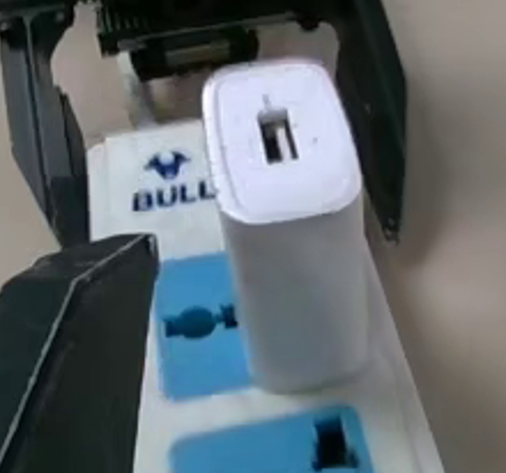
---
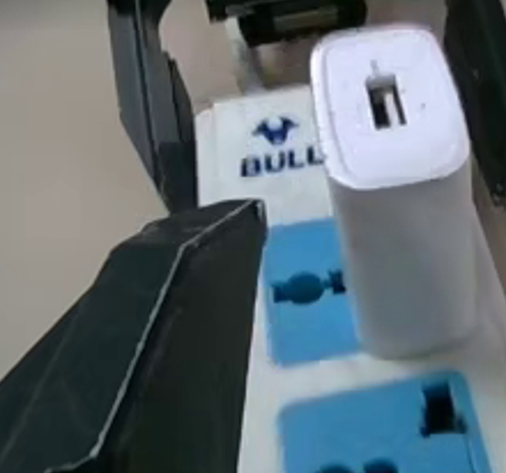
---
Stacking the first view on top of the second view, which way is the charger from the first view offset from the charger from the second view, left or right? Left.
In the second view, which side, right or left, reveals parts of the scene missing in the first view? Left.
